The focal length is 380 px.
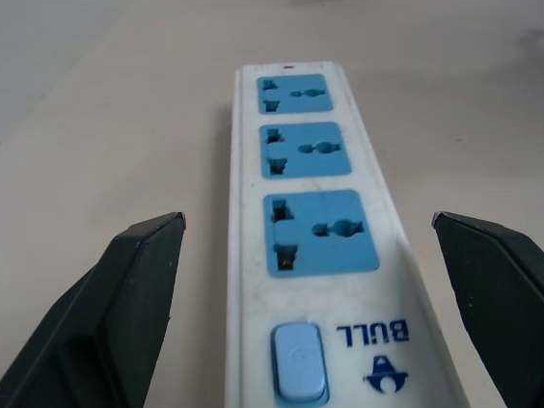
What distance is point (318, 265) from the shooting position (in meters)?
0.104

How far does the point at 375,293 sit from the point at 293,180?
0.048m

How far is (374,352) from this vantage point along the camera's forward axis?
8.7cm

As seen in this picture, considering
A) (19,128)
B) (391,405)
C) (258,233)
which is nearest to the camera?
(391,405)

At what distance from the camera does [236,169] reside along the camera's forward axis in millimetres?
134

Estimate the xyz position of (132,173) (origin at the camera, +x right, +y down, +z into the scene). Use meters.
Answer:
(-0.068, -0.015, 0.184)

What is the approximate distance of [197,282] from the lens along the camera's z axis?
0.145 metres

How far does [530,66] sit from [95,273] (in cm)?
27.7

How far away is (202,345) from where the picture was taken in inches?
4.93

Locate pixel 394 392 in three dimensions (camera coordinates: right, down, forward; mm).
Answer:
(27, 41, 82)

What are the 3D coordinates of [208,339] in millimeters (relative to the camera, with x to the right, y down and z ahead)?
(-21, 45, 127)

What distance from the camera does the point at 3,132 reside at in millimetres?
212

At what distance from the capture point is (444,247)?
0.099m

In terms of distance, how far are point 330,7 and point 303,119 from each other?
0.200 meters

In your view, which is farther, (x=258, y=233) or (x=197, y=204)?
(x=197, y=204)

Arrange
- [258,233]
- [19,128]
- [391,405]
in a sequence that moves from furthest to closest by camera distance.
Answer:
[19,128] → [258,233] → [391,405]

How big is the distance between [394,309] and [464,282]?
0.058ft

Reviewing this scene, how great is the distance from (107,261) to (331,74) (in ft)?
0.472

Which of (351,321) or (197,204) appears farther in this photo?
(197,204)

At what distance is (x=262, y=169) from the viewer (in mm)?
134

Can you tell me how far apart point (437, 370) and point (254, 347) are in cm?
4.2

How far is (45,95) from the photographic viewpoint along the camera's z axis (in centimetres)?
23.5

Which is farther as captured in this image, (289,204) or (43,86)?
(43,86)
